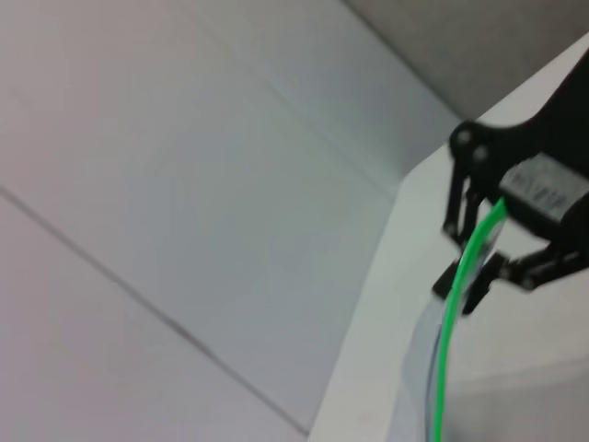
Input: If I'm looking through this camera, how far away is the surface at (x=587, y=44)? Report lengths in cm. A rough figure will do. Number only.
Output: 59
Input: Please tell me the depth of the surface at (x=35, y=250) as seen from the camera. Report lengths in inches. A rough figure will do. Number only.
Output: 18
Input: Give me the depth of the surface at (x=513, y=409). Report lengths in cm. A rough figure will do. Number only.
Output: 34
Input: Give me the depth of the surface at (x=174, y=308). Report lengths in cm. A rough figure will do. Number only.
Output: 51
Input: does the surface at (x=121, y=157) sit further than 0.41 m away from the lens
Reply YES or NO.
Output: YES
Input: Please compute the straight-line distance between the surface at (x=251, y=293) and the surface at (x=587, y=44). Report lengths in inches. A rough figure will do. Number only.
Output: 17
